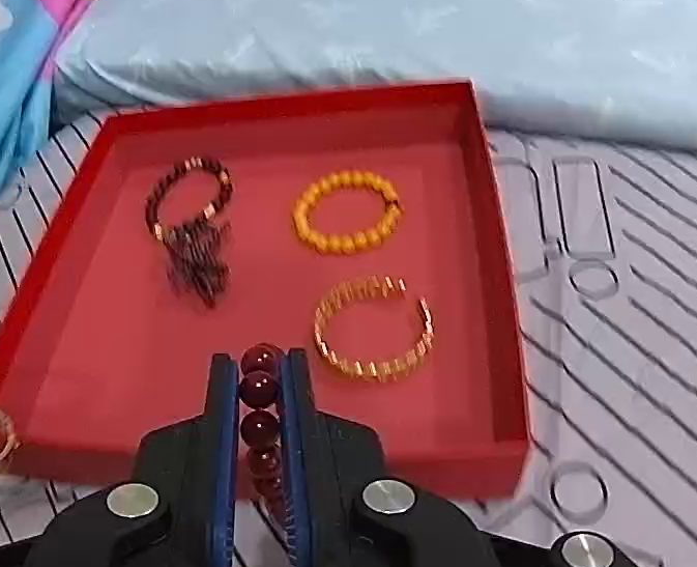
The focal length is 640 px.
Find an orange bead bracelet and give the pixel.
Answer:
(349, 215)

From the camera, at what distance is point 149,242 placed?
0.380 m

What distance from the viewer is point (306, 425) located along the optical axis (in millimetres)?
98

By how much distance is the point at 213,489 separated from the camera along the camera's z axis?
8.4 centimetres

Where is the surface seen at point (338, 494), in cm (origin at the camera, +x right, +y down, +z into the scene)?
(-0.1, 2.9, 8.5)

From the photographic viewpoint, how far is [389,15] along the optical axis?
0.460m

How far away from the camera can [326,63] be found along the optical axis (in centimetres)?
42.6

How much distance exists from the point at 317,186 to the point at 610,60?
0.221 meters

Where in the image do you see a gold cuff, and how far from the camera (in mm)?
(374,330), 319 mm

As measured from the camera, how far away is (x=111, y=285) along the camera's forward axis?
0.358 metres

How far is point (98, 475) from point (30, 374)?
0.082 meters

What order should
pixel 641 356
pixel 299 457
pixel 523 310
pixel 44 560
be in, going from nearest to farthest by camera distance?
pixel 44 560 < pixel 299 457 < pixel 641 356 < pixel 523 310

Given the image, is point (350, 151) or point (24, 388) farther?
point (350, 151)

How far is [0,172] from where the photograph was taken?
461mm

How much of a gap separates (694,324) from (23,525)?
0.341 metres

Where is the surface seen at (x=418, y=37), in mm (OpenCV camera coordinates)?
(54, -174, 437)

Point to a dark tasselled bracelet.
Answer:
(191, 234)

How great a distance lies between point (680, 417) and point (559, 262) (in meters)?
0.107

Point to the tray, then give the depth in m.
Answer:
(40, 349), 0.316 m

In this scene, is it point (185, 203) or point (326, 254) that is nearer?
point (326, 254)

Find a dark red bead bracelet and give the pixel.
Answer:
(257, 428)

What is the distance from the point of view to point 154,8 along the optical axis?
52.1 cm
